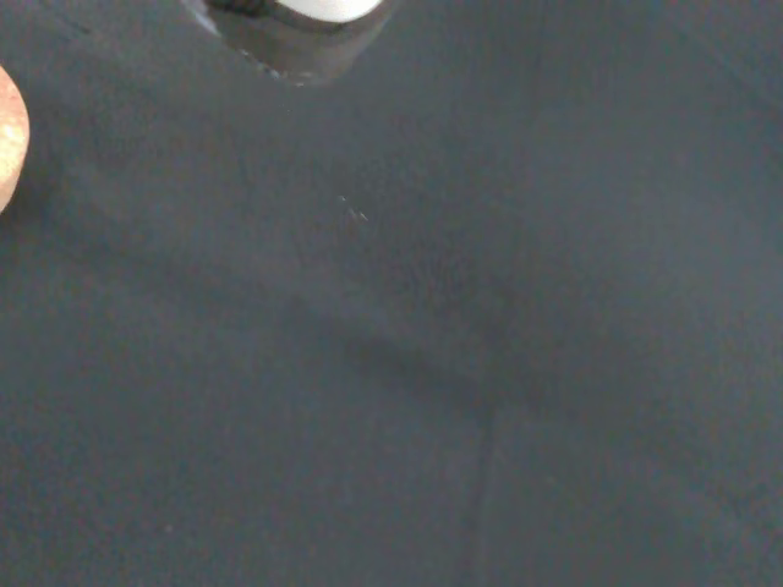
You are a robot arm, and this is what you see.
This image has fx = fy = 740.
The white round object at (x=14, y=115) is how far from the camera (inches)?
~10.8 in
